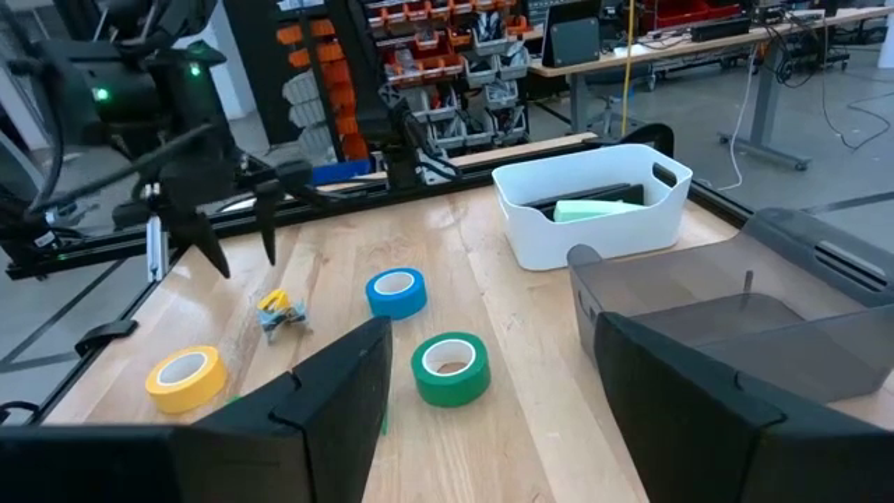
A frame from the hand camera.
forward gap from fingertips along the gripper's pointing direction to the green roll near [451, 369]: 20.5 cm
the green roll near [451, 369] sideways correction: Left 0.8 cm
finger-to-blue roll near [396, 287] gap: 37.3 cm
